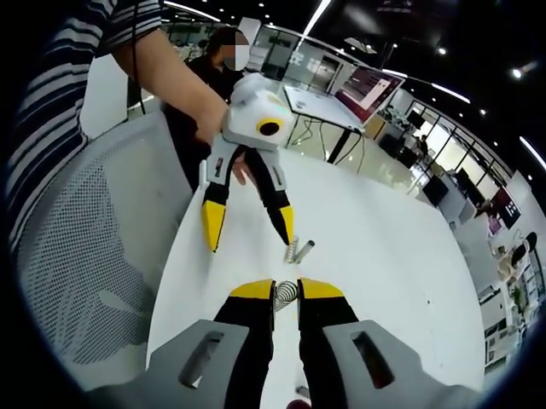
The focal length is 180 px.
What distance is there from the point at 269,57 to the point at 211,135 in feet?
18.19

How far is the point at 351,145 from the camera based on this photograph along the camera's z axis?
325.2 centimetres

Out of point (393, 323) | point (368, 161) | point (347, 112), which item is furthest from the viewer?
point (368, 161)

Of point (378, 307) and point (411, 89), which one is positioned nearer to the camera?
point (378, 307)

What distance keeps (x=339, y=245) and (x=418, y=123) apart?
5.01m

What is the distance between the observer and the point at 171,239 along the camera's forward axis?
0.25 meters

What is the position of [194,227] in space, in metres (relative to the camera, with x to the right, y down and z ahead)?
(-0.144, 0.043, 0.273)

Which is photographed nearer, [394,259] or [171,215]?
[171,215]

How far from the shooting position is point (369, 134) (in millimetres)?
4194

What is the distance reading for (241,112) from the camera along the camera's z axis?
174mm

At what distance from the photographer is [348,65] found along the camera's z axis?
3.93m

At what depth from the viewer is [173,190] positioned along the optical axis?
0.27 m

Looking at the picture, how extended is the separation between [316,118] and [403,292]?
0.54 m

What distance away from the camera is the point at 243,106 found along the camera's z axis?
17.5 cm

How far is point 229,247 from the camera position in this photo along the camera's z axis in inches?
10.76

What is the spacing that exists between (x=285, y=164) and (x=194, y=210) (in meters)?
0.29

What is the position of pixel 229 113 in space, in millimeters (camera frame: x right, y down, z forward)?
(-58, -101, 183)
